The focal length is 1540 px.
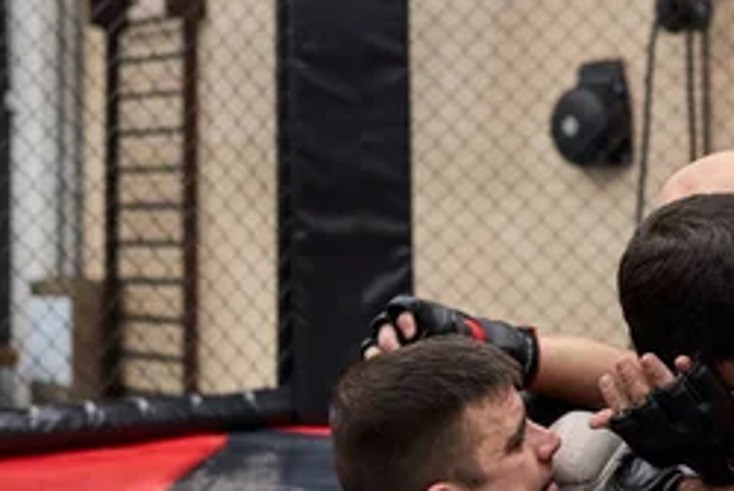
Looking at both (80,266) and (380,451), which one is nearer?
(380,451)

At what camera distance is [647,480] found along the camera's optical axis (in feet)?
5.30

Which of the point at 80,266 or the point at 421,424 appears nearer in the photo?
the point at 421,424

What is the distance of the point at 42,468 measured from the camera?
3411 millimetres

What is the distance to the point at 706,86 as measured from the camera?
5.18 metres

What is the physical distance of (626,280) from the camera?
5.14ft

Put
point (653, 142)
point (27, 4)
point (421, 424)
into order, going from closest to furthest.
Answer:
point (421, 424), point (653, 142), point (27, 4)

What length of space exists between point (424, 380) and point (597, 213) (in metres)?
4.17

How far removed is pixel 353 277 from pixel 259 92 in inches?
150

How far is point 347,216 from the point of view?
12.1 feet

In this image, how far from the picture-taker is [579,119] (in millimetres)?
5401

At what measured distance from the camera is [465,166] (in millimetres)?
6152

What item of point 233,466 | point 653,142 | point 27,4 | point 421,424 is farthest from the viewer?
point 27,4

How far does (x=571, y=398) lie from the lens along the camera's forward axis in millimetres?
1928

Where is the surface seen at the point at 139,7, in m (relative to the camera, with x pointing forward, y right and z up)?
(7.91, -1.16, 1.22)

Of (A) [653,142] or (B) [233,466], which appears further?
(A) [653,142]

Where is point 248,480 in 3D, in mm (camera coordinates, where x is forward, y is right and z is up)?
(3128, -237, -471)

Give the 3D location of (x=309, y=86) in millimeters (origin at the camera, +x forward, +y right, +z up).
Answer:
(3685, -136, 380)

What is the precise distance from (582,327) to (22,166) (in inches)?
137

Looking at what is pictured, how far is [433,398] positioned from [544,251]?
14.2 ft

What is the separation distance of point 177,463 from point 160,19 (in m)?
4.22

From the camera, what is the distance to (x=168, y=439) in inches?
148

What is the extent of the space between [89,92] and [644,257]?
6952 mm
